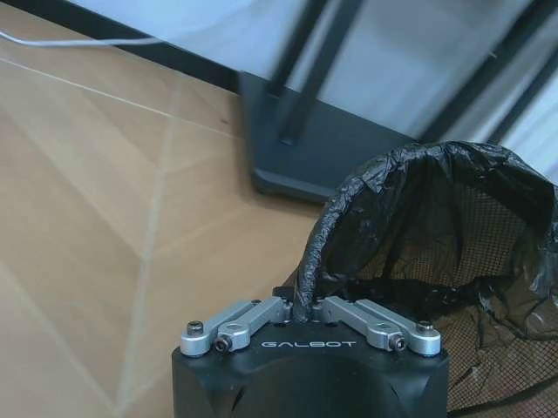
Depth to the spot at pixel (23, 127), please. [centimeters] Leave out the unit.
55.3
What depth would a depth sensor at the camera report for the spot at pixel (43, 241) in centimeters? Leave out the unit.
44.1
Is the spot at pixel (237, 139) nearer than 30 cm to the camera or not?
no
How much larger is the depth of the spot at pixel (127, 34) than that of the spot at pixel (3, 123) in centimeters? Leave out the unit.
29.4
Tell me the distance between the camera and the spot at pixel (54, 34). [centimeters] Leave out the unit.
77.0
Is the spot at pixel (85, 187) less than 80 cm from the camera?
yes
